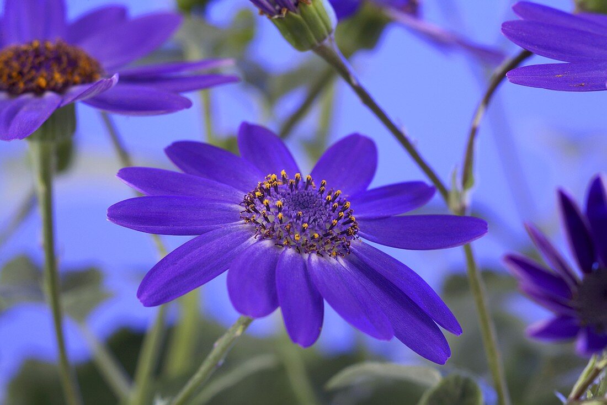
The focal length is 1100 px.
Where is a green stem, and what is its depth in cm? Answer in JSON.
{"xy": [377, 110], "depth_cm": 15.4}
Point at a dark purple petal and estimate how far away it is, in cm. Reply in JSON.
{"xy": [173, 215], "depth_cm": 14.3}
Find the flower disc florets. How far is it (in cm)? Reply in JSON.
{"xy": [301, 216], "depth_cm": 15.7}
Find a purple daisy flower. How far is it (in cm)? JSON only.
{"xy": [296, 235], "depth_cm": 15.2}
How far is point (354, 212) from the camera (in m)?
0.162
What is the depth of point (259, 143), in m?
0.163
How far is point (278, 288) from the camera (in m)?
0.136
